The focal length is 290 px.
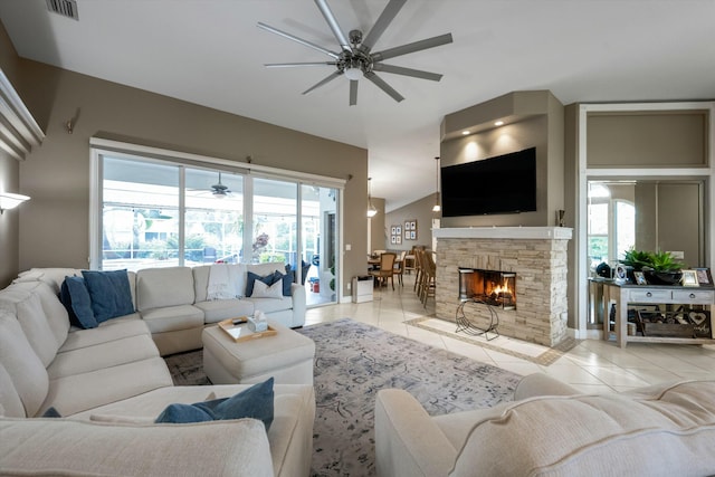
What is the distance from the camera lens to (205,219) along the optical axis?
448 centimetres

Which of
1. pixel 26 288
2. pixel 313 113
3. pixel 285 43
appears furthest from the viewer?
pixel 313 113

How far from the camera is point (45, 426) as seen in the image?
1.88 feet

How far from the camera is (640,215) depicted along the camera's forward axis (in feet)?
13.1

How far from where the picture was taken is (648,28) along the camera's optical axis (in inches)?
104

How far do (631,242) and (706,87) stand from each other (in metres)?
2.04

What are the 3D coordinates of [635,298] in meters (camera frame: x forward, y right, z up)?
(3.52, 3.39, -0.74)

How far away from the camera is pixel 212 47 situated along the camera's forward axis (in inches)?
119

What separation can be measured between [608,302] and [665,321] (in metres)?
0.74

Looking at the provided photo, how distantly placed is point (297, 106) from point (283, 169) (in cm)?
116

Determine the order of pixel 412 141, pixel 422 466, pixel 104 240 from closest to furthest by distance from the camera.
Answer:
pixel 422 466 < pixel 104 240 < pixel 412 141

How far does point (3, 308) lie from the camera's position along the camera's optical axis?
65.9 inches

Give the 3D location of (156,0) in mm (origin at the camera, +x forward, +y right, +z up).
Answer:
(2436, -1694, 2011)

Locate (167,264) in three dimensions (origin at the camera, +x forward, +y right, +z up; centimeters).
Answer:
(416, -275, -37)

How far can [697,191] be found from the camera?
386cm

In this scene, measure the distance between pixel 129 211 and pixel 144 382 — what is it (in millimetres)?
3132

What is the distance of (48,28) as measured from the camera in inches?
109

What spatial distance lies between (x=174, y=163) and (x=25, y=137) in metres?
1.45

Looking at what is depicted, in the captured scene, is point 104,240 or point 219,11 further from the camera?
point 104,240

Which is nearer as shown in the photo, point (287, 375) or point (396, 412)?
point (396, 412)

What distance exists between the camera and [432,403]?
229cm

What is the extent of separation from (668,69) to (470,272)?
10.6 ft

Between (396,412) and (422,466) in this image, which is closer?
(422,466)
